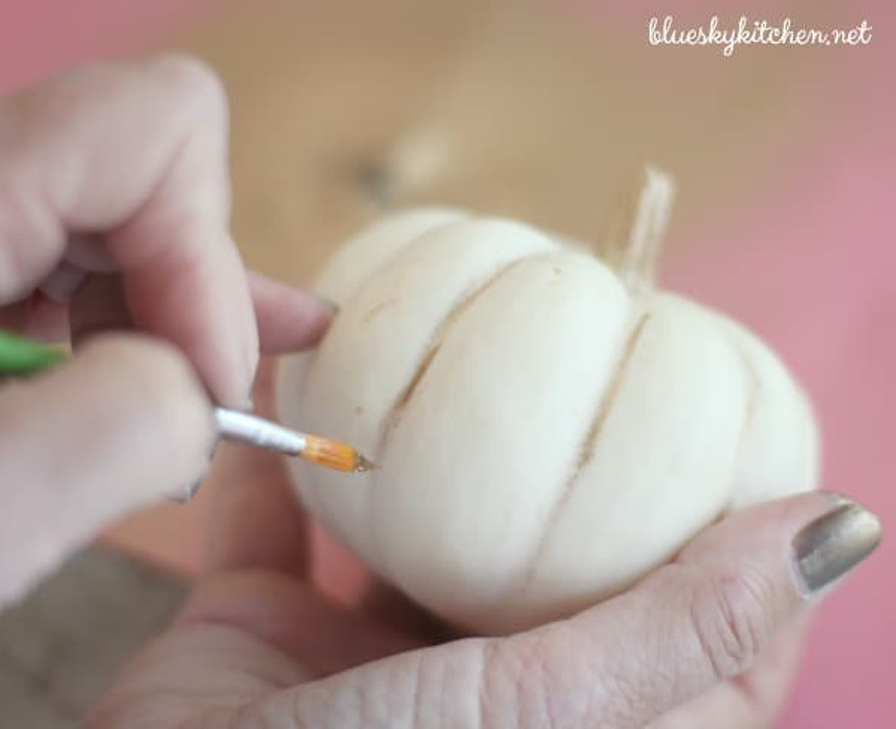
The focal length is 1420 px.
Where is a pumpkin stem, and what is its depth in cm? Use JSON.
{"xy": [639, 230], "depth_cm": 26.9}
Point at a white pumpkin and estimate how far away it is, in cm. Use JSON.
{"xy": [530, 420], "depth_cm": 22.4}
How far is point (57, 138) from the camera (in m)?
0.198
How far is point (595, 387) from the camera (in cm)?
22.9
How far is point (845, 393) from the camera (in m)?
0.342
